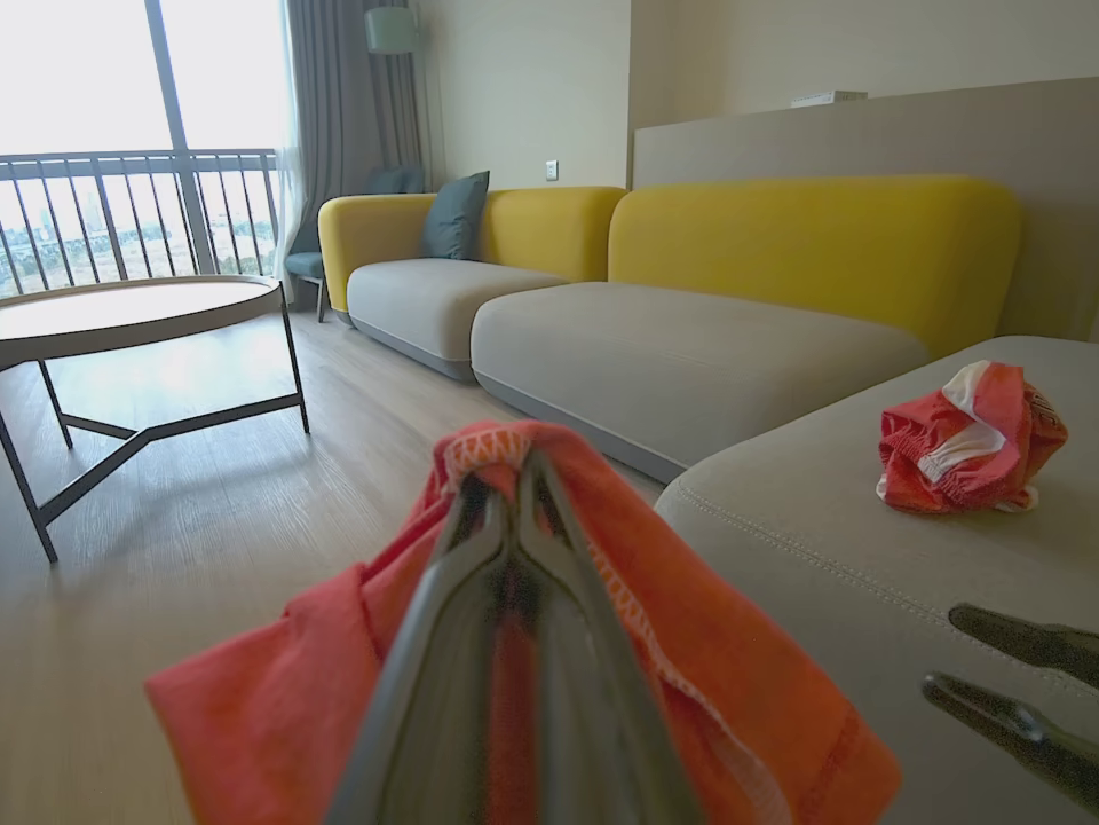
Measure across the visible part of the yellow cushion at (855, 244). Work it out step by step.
Real size ≈ 104.3 cm
Endpoints: (633, 192), (1007, 280)
Size in the image = √((1007 − 633)² + (280 − 192)²) = 384 px
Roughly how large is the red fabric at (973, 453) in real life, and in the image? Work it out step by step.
Real size ≈ 12.8 cm
Endpoints: (973, 364), (973, 510)
Size in the image = 510 − 364 = 146 px
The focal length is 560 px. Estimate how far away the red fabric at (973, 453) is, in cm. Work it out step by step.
Distance from the camera = focal length × real size ÷ size in the image = 560 × 12.8 ÷ 146 = 49.1 cm
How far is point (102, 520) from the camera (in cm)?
124.8
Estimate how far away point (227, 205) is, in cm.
323.4
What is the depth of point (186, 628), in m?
0.930
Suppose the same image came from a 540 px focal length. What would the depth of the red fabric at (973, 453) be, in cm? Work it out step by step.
Distance from the camera = focal length × real size ÷ size in the image = 540 × 12.8 ÷ 146 = 47.3 cm
